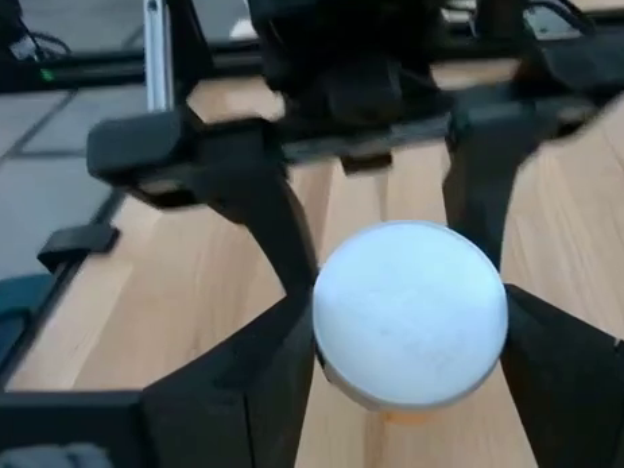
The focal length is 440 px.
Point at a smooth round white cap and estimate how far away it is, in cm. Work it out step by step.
Position in the image: (410, 306)
Edge pixels: (410, 221), (410, 407)
Size in pixels = 407 - 221 = 186 px
True size ~ 4.2 cm
Depth = focal length * true size / size in pixels = 440 * 4.2 / 186 = 9.9 cm
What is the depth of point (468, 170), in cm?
14.0
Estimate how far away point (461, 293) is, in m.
0.097
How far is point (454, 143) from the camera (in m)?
0.150
